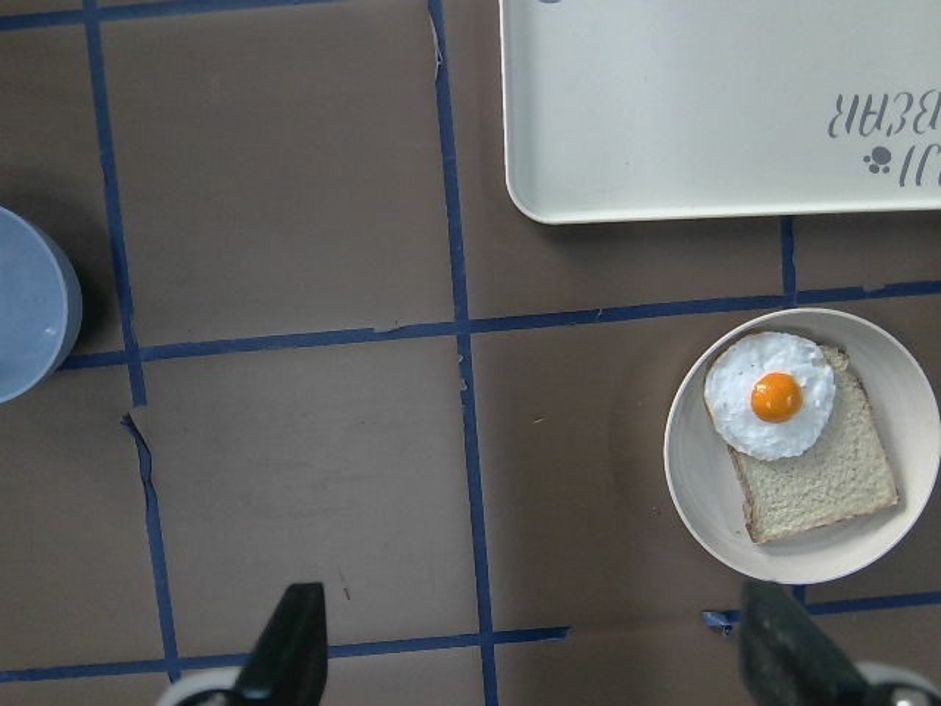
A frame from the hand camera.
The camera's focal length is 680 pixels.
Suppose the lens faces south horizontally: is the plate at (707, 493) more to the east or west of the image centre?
West.
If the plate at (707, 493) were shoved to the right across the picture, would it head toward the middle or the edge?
The edge.
